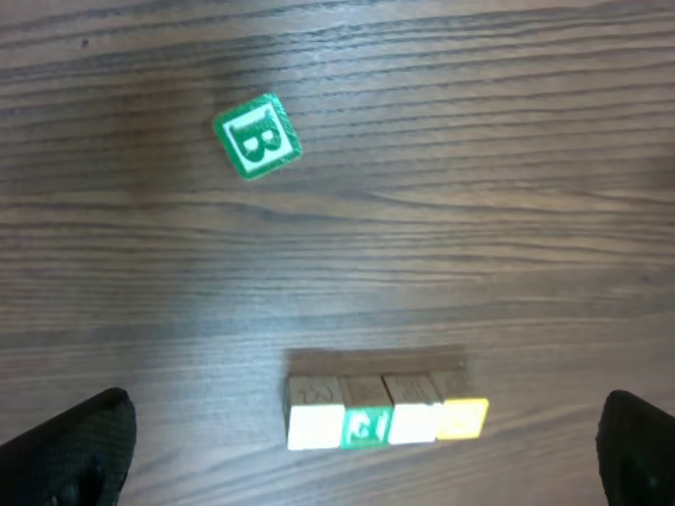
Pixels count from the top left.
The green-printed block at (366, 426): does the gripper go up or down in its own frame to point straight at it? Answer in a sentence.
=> In the gripper's own frame, the vertical direction toward the green-printed block at (366, 426) is down.
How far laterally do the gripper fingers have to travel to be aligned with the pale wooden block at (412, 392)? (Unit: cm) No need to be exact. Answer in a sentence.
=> The sideways correction needed to align the end effector with the pale wooden block at (412, 392) is 3 cm to the right.
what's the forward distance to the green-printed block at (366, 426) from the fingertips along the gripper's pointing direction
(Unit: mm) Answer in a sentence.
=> The fingertips would draw level with the green-printed block at (366, 426) after a forward move of 124 mm.
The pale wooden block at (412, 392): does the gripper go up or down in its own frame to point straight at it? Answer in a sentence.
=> In the gripper frame, pointing straight at the pale wooden block at (412, 392) requires the gripper to move down.
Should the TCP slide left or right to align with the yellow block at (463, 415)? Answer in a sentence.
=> To grasp the yellow block at (463, 415), the jaws have to slide right.
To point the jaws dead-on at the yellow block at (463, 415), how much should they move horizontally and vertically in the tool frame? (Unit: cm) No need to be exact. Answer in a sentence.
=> To line the gripper up with the yellow block at (463, 415) in its own frame, it should move 6 cm to the right and 14 cm down.
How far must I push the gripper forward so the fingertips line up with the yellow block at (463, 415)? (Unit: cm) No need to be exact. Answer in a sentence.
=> The yellow block at (463, 415) lies ahead of the gripper tips, along the gripper axis, by 14 cm.
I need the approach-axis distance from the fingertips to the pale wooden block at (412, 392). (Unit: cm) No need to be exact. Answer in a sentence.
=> Along the tool axis, the pale wooden block at (412, 392) sits beyond the tool tip by 14 cm.
